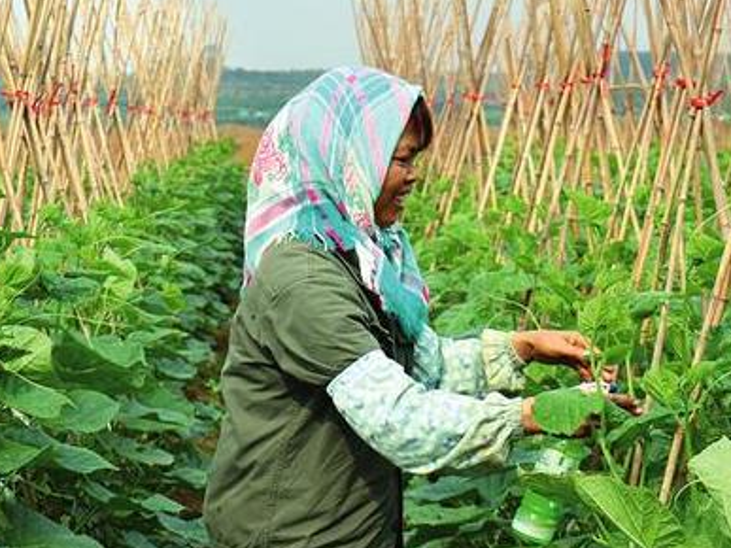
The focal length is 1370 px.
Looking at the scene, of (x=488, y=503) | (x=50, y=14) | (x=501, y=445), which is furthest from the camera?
(x=50, y=14)

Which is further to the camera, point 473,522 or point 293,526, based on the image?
point 473,522

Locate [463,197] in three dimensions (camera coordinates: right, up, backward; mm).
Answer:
(552, 430, -7754)

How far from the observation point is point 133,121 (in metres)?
12.2

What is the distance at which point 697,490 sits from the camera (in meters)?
2.08

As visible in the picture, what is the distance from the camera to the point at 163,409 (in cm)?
336

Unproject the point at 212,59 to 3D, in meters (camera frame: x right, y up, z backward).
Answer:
(-2.25, 3.15, -20.17)

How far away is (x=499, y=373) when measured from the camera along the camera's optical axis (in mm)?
2541

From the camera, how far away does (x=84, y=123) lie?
21.8 ft

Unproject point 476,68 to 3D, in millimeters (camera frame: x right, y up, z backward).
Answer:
(560, 1031, -6953)

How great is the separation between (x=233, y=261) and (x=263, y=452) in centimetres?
858

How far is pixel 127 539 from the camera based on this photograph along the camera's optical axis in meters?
3.17

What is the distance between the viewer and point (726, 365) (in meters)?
2.18

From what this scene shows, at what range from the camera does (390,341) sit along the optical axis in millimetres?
2328

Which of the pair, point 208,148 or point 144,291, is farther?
point 208,148

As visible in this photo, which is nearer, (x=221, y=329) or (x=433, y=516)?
(x=433, y=516)

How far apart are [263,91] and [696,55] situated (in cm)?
5664

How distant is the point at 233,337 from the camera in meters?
2.34

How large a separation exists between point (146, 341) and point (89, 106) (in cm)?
542

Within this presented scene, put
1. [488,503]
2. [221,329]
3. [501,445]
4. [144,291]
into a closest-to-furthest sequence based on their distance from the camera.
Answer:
[501,445], [488,503], [144,291], [221,329]

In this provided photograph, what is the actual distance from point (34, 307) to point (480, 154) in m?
4.13

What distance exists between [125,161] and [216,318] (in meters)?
1.78

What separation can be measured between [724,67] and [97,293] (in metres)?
5.63
